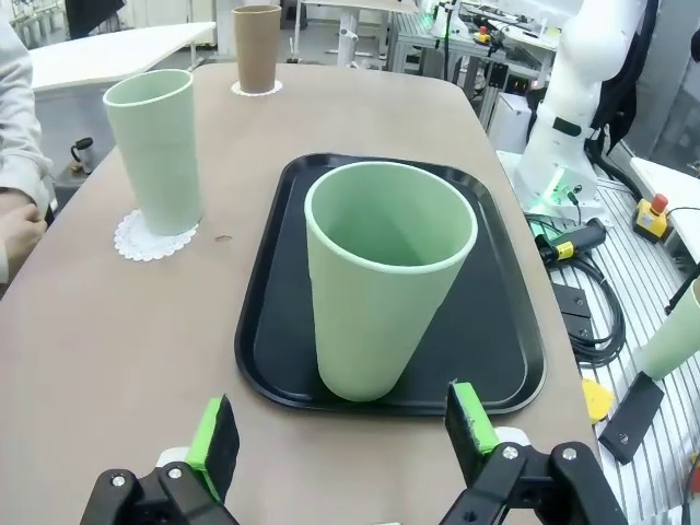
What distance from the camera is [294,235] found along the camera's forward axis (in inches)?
16.47

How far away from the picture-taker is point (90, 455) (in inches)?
9.29

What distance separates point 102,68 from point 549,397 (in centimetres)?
120.8

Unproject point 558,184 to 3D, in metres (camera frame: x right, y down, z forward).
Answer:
(0.405, -0.164, 0.660)

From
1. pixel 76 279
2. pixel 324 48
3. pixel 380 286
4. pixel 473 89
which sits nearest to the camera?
pixel 380 286

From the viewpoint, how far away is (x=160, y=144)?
0.319 m

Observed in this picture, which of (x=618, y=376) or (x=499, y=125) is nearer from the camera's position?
(x=618, y=376)

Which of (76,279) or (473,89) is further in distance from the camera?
(473,89)

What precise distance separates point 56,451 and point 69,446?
0.014 metres

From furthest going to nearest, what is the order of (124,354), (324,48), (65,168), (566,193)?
(324,48) → (65,168) → (566,193) → (124,354)

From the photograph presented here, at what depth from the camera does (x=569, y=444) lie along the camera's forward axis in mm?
95

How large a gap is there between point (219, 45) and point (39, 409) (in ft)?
10.789

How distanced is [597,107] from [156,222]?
745 millimetres

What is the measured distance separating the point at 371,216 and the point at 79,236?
0.359m

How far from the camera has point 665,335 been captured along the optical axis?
442 millimetres

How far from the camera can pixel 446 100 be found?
0.779 metres

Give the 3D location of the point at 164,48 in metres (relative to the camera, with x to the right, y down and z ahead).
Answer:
(-0.528, -0.660, 0.963)

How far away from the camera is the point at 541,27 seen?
5.157 ft

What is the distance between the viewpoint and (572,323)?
53.7cm

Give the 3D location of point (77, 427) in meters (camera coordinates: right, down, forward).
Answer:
(-0.212, 0.124, 0.249)

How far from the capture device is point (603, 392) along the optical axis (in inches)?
17.93

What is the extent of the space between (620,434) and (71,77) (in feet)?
4.698

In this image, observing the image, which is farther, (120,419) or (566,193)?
(566,193)
